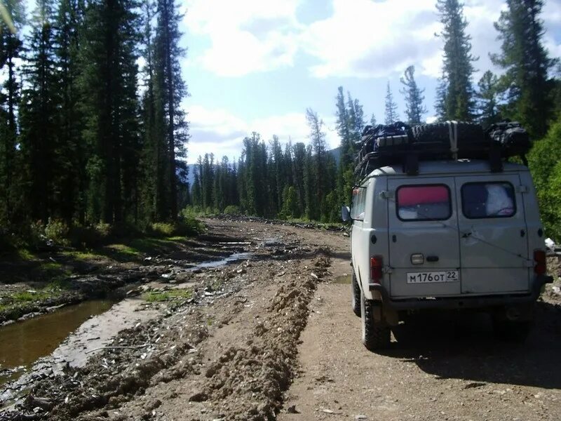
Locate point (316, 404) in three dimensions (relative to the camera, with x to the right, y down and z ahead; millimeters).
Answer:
(387, 2080, 5359)

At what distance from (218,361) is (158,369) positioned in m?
0.98

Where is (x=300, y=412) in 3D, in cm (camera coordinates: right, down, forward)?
(21, 208, 516)

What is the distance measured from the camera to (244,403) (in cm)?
521

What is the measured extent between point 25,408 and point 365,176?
593 cm

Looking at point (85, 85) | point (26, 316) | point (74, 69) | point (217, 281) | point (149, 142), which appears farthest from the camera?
point (149, 142)

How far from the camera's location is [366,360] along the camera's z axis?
6820 millimetres

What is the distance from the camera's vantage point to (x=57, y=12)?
35.5 meters

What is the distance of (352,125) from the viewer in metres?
79.0

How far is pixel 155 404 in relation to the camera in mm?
5754

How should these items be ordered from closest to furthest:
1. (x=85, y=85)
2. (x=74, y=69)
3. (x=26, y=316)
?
1. (x=26, y=316)
2. (x=85, y=85)
3. (x=74, y=69)

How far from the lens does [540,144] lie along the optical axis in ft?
58.1

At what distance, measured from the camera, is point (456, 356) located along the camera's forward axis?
6.82 m

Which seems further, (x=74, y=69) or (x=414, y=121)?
(x=414, y=121)

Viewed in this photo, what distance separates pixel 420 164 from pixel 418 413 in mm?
3300

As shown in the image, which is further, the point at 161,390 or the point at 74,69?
the point at 74,69

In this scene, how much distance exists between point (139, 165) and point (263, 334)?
35.4 meters

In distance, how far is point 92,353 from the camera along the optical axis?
29.9ft

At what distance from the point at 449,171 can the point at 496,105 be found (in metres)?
43.6

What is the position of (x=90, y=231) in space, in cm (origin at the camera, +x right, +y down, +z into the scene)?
(-924, 104, 2425)

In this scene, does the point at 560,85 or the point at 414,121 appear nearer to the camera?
the point at 560,85

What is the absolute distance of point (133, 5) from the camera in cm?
3067

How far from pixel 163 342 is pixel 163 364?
1.96 meters
